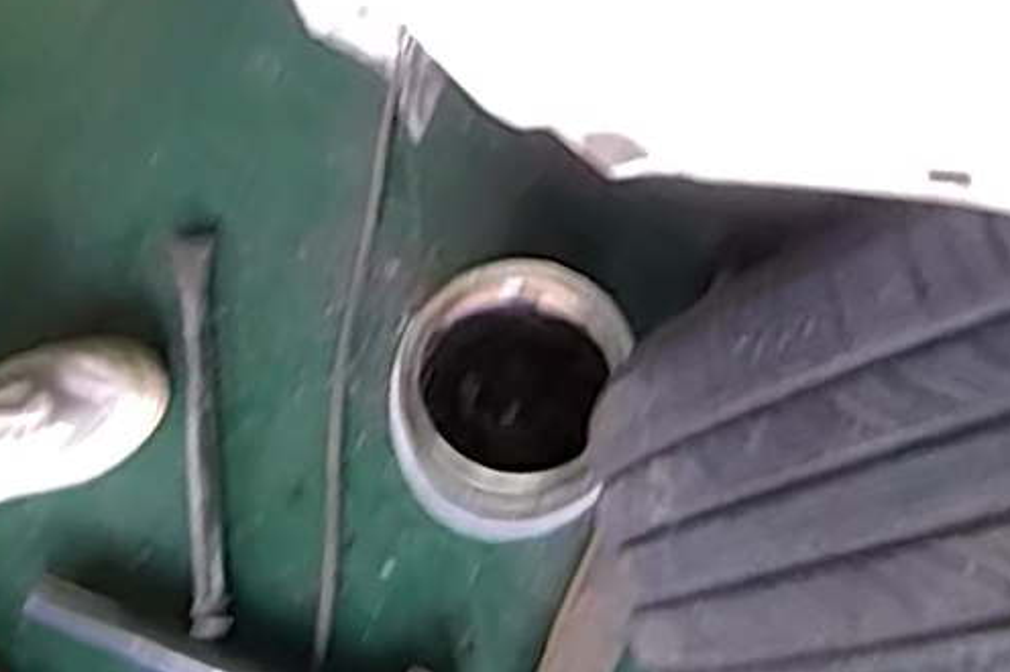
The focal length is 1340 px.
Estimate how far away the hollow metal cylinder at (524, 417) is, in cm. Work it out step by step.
Edge pixels: (510, 257), (510, 542)
Physical size ≈ 20.5 cm
Apparent size = 542 - 257 = 285 px
Depth = focal length × physical size / apparent size = 1340 × 20.5 / 285 = 96.4 cm
